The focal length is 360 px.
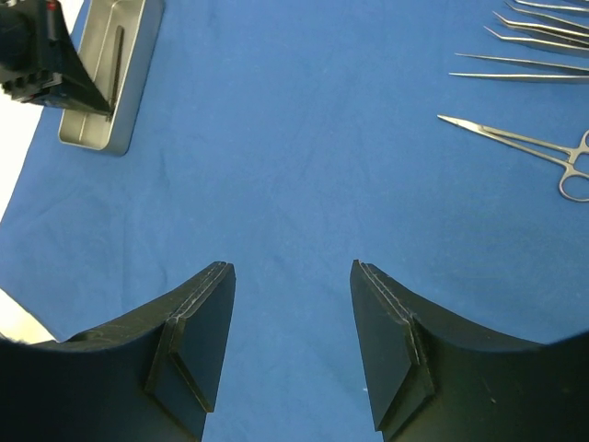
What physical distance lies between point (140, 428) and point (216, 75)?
0.380 metres

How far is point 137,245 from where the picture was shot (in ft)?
1.324

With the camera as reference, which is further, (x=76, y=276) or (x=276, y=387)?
(x=76, y=276)

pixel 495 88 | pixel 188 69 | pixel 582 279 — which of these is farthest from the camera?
pixel 188 69

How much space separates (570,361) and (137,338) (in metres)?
0.064

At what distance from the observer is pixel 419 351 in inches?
2.84

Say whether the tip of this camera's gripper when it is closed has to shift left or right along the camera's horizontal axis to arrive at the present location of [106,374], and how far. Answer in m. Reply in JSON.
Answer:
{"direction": "left", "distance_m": 0.024}

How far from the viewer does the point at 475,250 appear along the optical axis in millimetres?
278

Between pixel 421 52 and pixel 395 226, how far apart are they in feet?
0.499

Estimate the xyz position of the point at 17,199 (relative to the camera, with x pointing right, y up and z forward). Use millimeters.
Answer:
(-379, 28, 492)

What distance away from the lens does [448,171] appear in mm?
292

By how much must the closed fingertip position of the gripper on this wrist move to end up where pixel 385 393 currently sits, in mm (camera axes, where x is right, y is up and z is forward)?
(28, -29, -51)

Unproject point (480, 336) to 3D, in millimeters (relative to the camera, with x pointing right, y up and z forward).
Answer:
(37, -23, 71)

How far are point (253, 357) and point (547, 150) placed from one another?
29.7 cm

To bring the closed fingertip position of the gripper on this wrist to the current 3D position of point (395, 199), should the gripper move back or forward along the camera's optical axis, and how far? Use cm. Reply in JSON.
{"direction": "forward", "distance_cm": 15.7}

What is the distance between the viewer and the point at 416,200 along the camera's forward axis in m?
0.299

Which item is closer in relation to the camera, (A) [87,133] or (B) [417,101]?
(B) [417,101]

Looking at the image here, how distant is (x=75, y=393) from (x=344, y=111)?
1.040ft

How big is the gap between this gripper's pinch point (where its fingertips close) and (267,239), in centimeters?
19.8

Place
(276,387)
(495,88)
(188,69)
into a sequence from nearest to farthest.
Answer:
(495,88) → (276,387) → (188,69)

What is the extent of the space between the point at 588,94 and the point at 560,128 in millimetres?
30

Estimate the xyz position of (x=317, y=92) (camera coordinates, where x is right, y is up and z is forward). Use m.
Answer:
(0.024, 0.121, 0.344)

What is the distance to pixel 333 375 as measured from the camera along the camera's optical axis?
30.6 cm

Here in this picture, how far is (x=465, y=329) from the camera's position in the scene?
0.253ft

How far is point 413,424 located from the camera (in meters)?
0.075

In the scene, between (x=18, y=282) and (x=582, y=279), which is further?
(x=18, y=282)

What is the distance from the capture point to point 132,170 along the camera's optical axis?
0.419 metres
